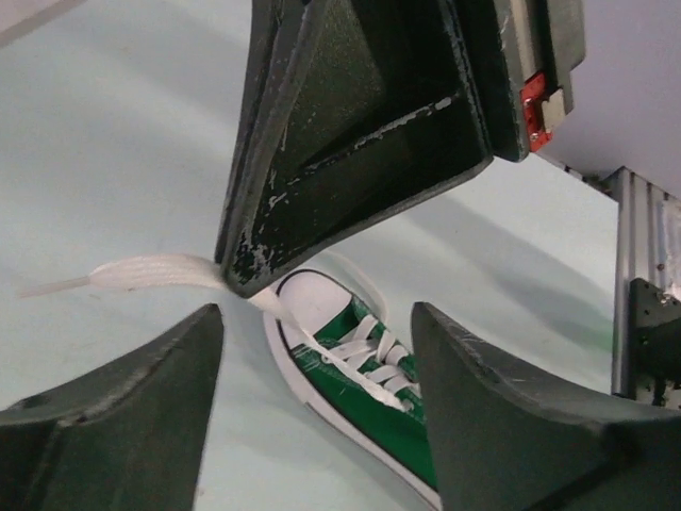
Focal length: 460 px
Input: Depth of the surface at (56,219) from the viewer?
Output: approx. 36.8 centimetres
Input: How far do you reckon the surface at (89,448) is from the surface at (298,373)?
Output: approx. 31.1 centimetres
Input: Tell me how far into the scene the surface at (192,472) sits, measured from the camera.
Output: approx. 9.9 centimetres
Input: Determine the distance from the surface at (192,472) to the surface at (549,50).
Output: approx. 12.5 centimetres
